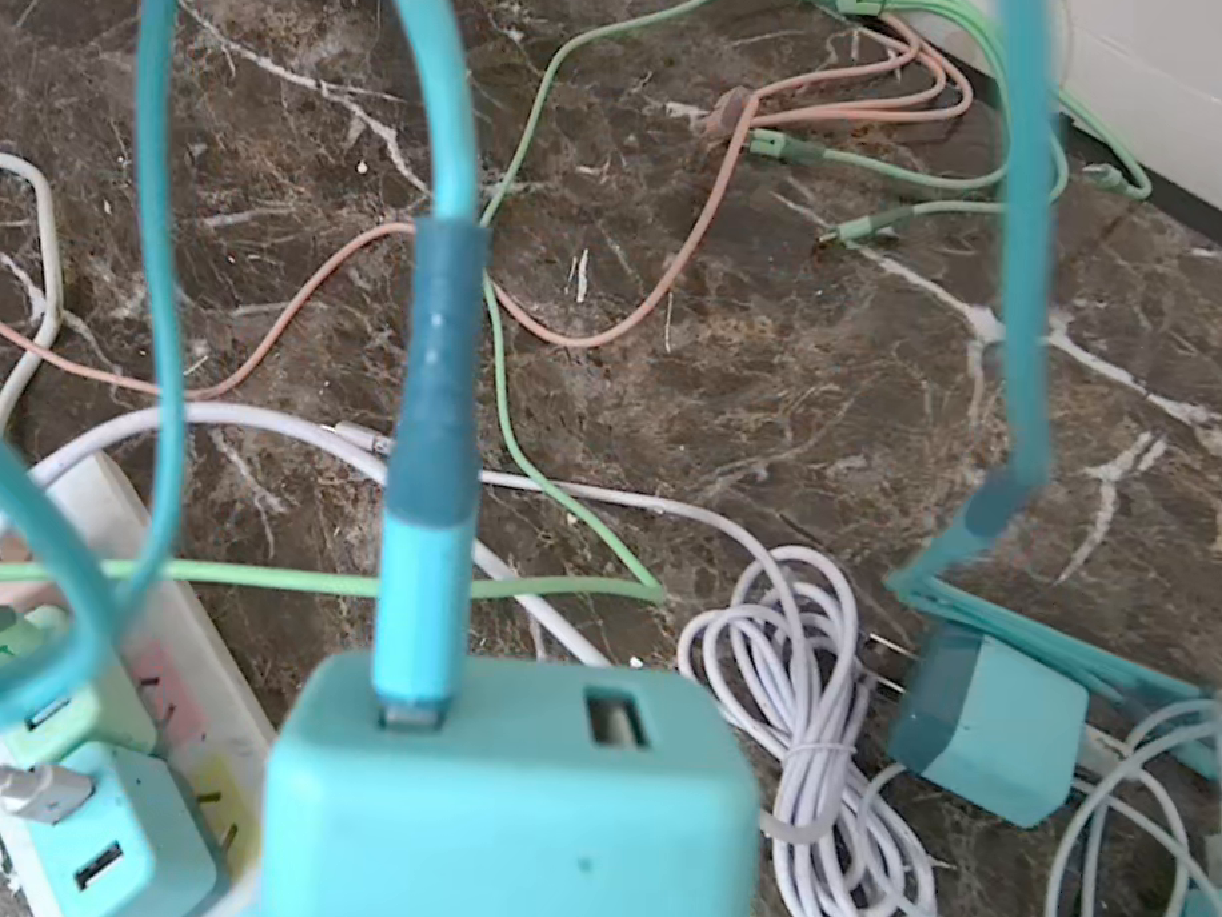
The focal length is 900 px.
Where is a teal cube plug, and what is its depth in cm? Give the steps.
Location: (987, 725)
Endpoints: (959, 795), (1027, 656)
Apparent size = √((1027 - 959)² + (795 - 656)²) = 155 px
True size ≈ 4.4 cm
Depth = focal length × true size / apparent size = 900 × 4.4 / 155 = 25.5 cm
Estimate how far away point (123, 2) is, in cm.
48.3
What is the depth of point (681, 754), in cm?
7.3
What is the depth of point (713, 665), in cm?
28.9
